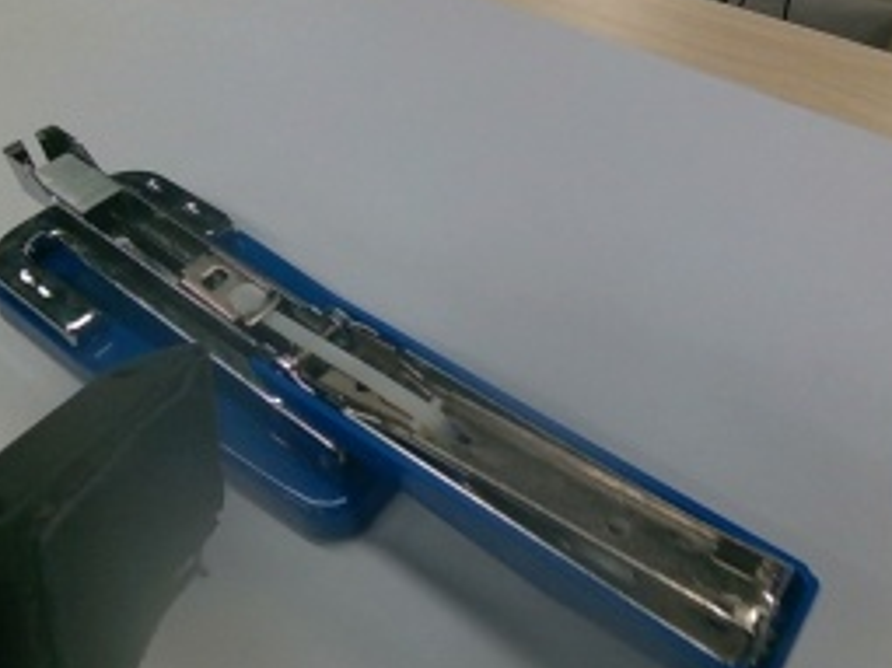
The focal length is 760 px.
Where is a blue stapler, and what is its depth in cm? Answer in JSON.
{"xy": [362, 421], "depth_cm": 14.8}
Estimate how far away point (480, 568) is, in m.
0.16
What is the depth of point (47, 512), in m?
0.06
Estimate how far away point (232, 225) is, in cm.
21.1
